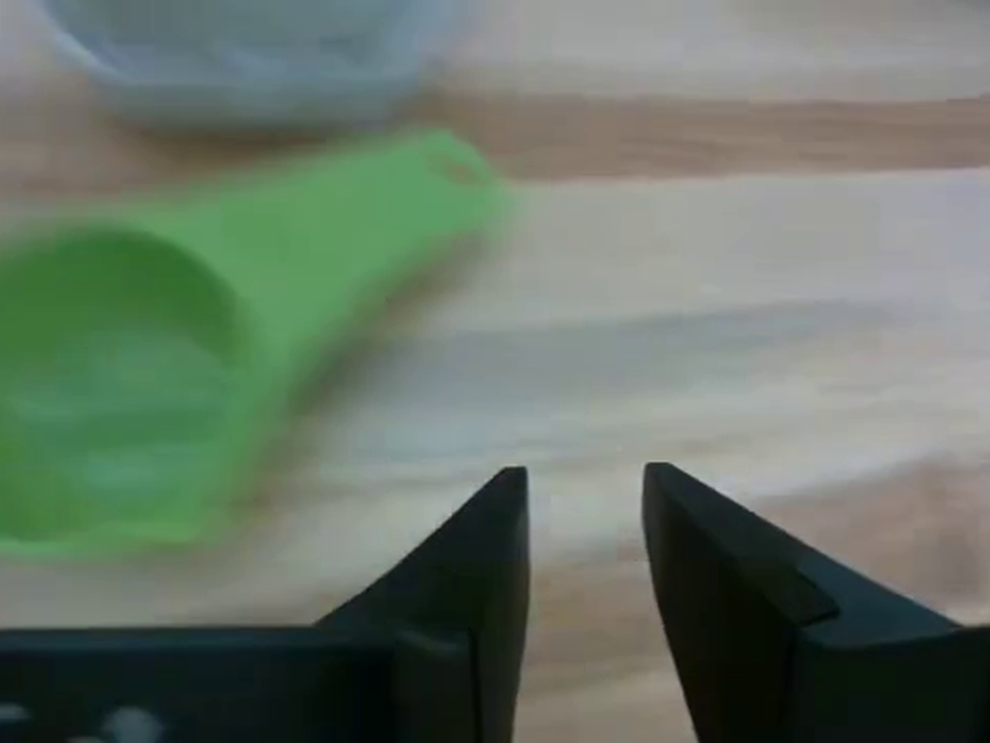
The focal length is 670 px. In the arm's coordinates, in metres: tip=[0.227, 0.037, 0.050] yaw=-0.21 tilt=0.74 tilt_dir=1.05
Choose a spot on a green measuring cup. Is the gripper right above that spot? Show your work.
Green measuring cup: at (104, 372)
Going straight down, the gripper lands at: (491, 543)
Error right in the image ≈ -0.092 m
Error up in the image ≈ 0.033 m
Image right, in the arm's axes = (cos(yaw), sin(yaw)) = (cos(-0.21), sin(-0.21)) = (0.978, -0.208)
Image up, in the arm's axes = (-sin(yaw), cos(yaw)) = (0.208, 0.978)
Move = error right * image right + error up * image up = -0.092 * (0.978, -0.208) + 0.033 * (0.208, 0.978) = (-0.083, 0.051) m
New position = tip + move = (0.227, 0.037) + (-0.083, 0.051) = (0.144, 0.088) m
Distance to move = sqrt((-0.083)^2 + 0.051^2) = 0.097 m
Lined up (within 0.02 m)? 0.097 >= 0.02, so no
